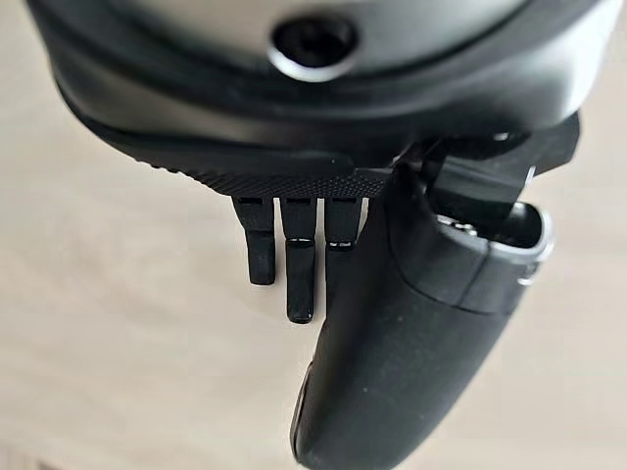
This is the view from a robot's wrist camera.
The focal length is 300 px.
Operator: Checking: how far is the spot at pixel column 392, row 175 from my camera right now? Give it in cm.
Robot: 6
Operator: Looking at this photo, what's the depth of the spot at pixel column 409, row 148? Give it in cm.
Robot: 5
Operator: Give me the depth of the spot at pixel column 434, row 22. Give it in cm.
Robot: 4
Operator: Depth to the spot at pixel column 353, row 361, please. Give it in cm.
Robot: 7
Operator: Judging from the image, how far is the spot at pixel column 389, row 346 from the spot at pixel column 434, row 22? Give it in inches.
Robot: 2
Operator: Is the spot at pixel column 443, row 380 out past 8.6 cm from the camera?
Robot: Nope.
